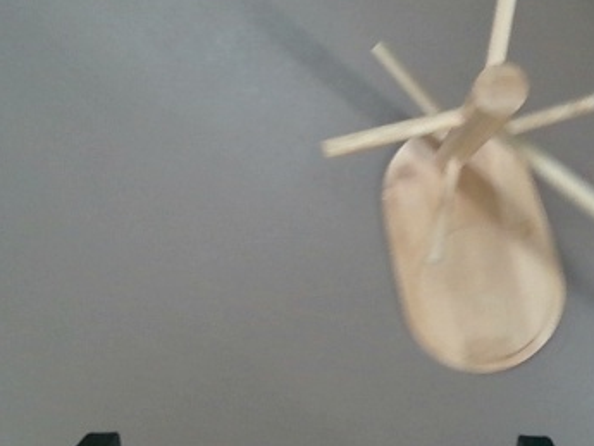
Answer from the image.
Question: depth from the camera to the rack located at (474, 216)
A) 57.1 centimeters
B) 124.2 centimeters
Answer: A

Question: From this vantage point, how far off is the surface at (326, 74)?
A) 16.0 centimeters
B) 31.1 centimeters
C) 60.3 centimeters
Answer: C

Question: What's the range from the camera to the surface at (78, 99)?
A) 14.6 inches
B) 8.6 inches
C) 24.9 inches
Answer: C

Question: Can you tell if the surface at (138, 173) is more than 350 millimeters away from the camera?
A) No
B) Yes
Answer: B

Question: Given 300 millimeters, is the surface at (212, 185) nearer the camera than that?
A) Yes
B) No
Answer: B

